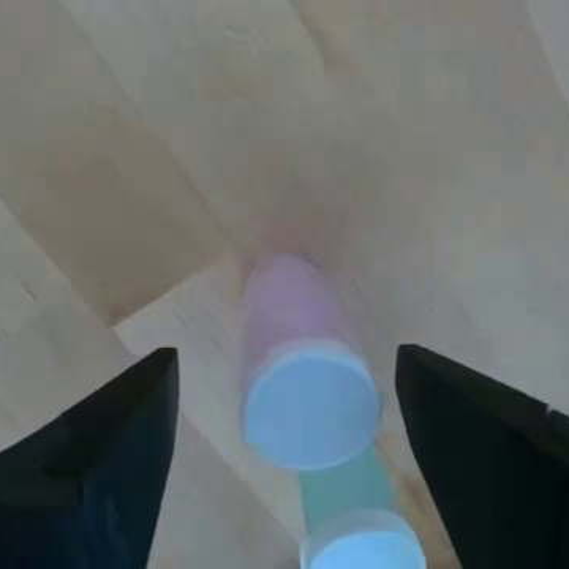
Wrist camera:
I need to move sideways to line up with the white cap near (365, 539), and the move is 1.5 cm right.
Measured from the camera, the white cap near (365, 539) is 10.8 cm away.
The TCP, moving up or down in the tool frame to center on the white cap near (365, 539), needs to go 3.4 cm down.
